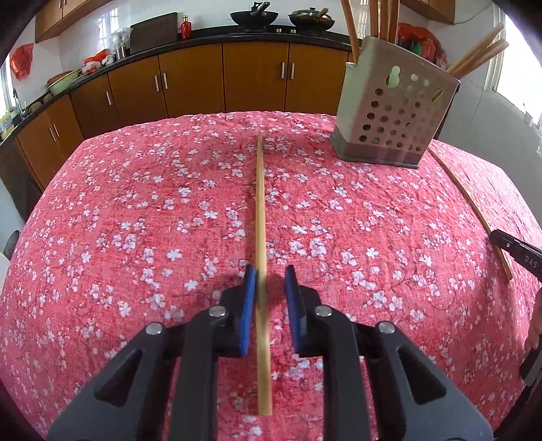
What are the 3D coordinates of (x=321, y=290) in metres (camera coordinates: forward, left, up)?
(0.124, -0.032, -0.043)

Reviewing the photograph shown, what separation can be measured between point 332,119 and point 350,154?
4.25 inches

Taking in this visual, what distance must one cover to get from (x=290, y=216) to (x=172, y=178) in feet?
0.39

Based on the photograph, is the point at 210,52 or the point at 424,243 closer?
the point at 424,243

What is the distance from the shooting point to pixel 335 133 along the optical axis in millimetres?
230

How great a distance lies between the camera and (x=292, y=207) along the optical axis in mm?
167

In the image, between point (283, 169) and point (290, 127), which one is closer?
point (283, 169)

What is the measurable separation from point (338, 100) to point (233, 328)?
1.46 metres

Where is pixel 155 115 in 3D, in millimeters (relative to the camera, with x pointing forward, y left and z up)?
(1068, 736, 682)

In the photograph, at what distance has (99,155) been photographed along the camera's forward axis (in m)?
0.22

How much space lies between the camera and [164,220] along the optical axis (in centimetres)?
15.3

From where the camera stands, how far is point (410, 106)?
15.8 centimetres

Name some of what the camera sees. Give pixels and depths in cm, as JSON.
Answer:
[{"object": "floral tablecloth", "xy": [135, 220], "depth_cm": 15.0}]

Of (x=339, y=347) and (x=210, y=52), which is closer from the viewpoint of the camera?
(x=339, y=347)

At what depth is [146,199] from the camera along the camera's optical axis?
0.17 meters

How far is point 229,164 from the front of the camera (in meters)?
0.20

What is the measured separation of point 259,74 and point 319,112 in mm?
477

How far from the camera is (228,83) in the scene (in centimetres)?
100.8
